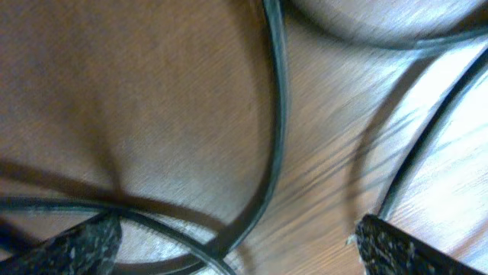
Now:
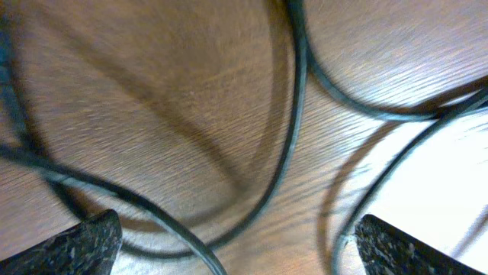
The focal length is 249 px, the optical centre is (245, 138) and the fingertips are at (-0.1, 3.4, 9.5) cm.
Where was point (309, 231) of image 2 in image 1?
[335, 219]
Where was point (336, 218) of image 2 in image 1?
[369, 195]
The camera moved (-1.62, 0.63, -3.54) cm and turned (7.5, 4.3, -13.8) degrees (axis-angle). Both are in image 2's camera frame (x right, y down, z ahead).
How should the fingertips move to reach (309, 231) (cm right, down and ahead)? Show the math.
Same point in image 1: (335, 219)
Lens distortion: small
Corrected for the turn = (335, 219) rotated by (-7.5, -4.3, 13.8) degrees = (293, 272)
Disparity in y = 272 - 231 = 41 px
Pixels from centre = 272 - 138 = 134 px
Depth = (focal length * move down - pixels from centre * move ahead) / disparity = (249 * 0.63 - 134 * (-3.54)) / 41 = (156.87 - (-474.36)) / 41 = 631.23 / 41 = 15.4 cm
Right of the camera = (x - centre x) * depth / focal length = (309 - 245) * 15.4 / 249 = 4.0 cm
Down from the camera = (y - centre y) * depth / focal length = (231 - 138) * 15.4 / 249 = 5.8 cm
Offset = (right, down, depth) - fingertips = (4.0, 5.8, 15.4) - (-0.1, 3.4, 9.5) = (4.1, 2.4, 5.9) cm
Between the fingers? no
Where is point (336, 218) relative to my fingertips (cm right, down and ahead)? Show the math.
Same point in image 1: (369, 195)
Lens distortion: small
Corrected for the turn = (369, 195) rotated by (-7.5, -4.3, 13.8) degrees = (331, 254)
Disparity in y = 254 - 218 = 36 px
Pixels from centre = 254 - 138 = 116 px
Depth = (focal length * move down - pixels from centre * move ahead) / disparity = (249 * 0.63 - 116 * (-3.54)) / 36 = (156.87 - (-410.64)) / 36 = 567.51 / 36 = 15.8 cm
Right of the camera = (x - centre x) * depth / focal length = (336 - 245) * 15.8 / 249 = 5.8 cm
Down from the camera = (y - centre y) * depth / focal length = (218 - 138) * 15.8 / 249 = 5.1 cm
Offset = (right, down, depth) - fingertips = (5.8, 5.1, 15.8) - (-0.1, 3.4, 9.5) = (5.9, 1.7, 6.3) cm
Between the fingers? no
